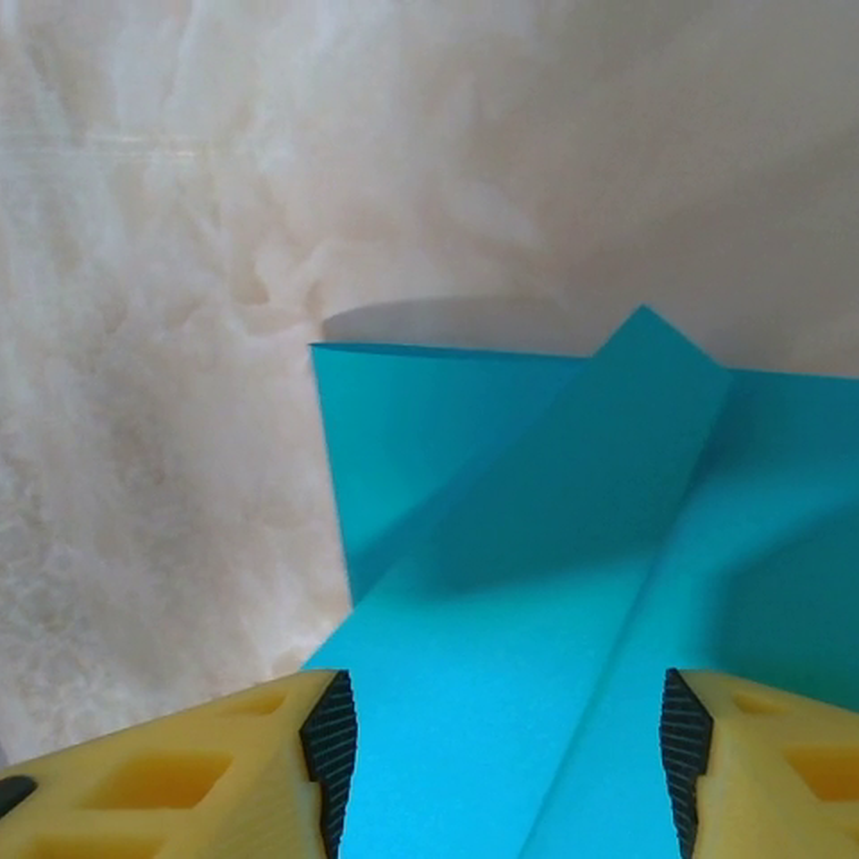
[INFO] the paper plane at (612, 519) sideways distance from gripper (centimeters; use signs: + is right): 1.4
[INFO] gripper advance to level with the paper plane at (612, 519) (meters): 0.014
